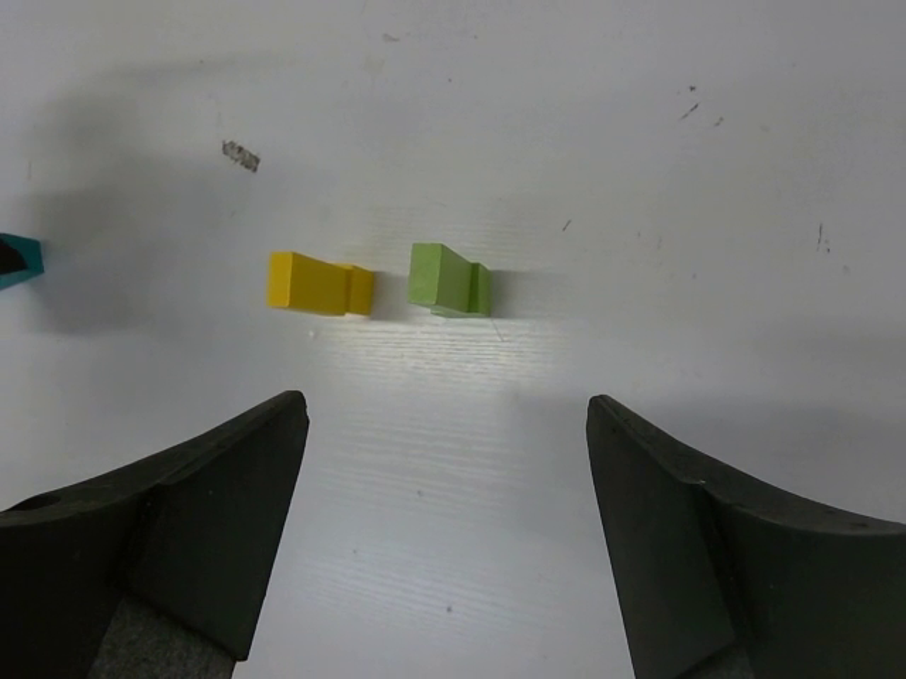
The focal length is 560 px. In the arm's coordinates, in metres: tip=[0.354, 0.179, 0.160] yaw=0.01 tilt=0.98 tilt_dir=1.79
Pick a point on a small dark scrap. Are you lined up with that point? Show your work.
Small dark scrap: at (234, 152)
Where the gripper would land if lowered straight down: (537, 395)
Error right in the image ≈ -0.186 m
Error up in the image ≈ 0.147 m
Image right, in the arm's axes = (cos(yaw), sin(yaw)) = (cos(0.01), sin(0.01)) = (1.000, 0.010)
Image up, in the arm's axes = (-sin(yaw), cos(yaw)) = (-0.010, 1.000)
Move = error right · image right + error up · image up = -0.186 · (1.000, 0.010) + 0.147 · (-0.010, 1.000) = (-0.187, 0.145) m
Target = tip + move = (0.354, 0.179) + (-0.187, 0.145) = (0.167, 0.324) m
Distance to move = √((-0.187)² + 0.145²) = 0.237 m
Lined up (within 0.02 m)? 0.237 ≥ 0.02, so no
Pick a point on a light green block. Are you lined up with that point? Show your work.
Light green block: at (448, 283)
Where the gripper would land if lowered straight down: (537, 395)
Error right in the image ≈ -0.027 m
Error up in the image ≈ 0.048 m
Image right, in the arm's axes = (cos(yaw), sin(yaw)) = (cos(0.01), sin(0.01)) = (1.000, 0.010)
Image up, in the arm's axes = (-sin(yaw), cos(yaw)) = (-0.010, 1.000)
Move = error right · image right + error up · image up = -0.027 · (1.000, 0.010) + 0.048 · (-0.010, 1.000) = (-0.027, 0.048) m
Target = tip + move = (0.354, 0.179) + (-0.027, 0.048) = (0.327, 0.227) m
Distance to move = √((-0.027)² + 0.048²) = 0.055 m
Lined up (within 0.02 m)? 0.055 ≥ 0.02, so no
